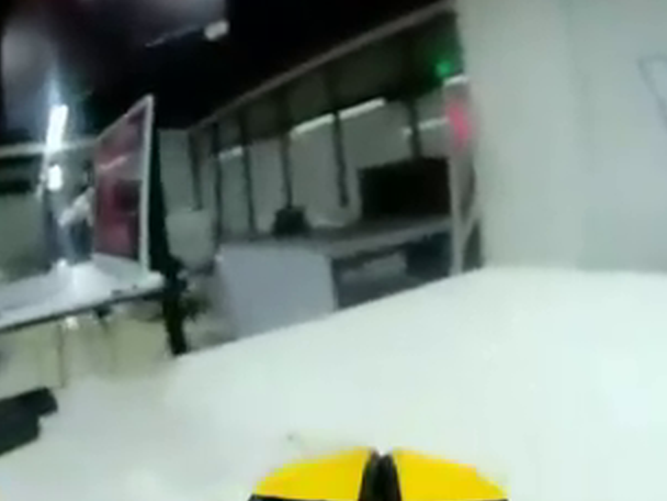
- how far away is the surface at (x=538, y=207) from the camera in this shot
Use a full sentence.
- Seen from the camera, the surface at (x=538, y=207) lies at a depth of 247 cm.
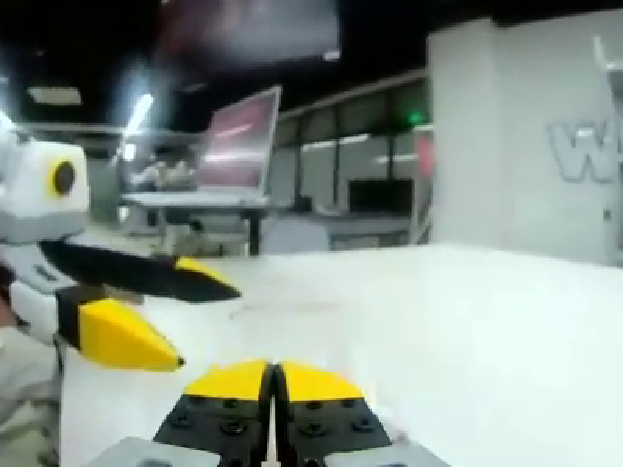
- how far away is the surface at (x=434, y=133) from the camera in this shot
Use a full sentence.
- Seen from the camera, the surface at (x=434, y=133) lies at a depth of 276 cm.
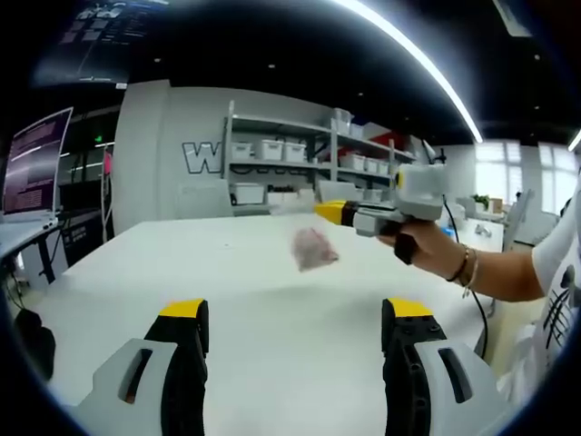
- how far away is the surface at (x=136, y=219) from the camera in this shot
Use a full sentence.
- Seen from the camera, the surface at (x=136, y=219) lies at a depth of 197 cm.
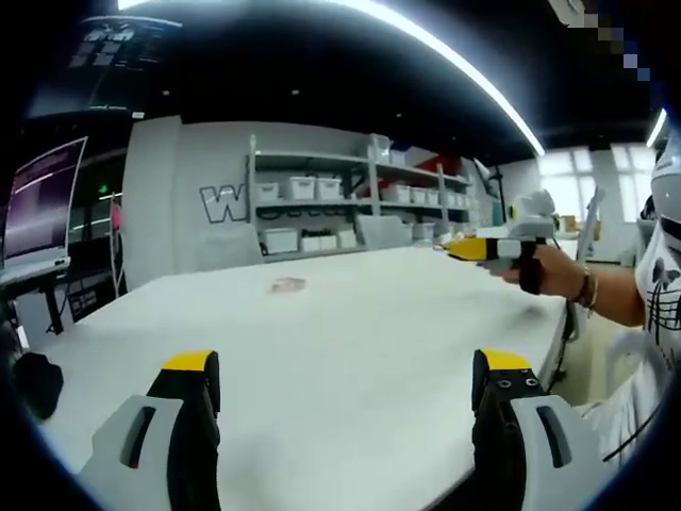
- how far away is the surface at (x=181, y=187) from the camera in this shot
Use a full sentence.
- Seen from the camera, the surface at (x=181, y=187) lies at a depth of 219 cm.
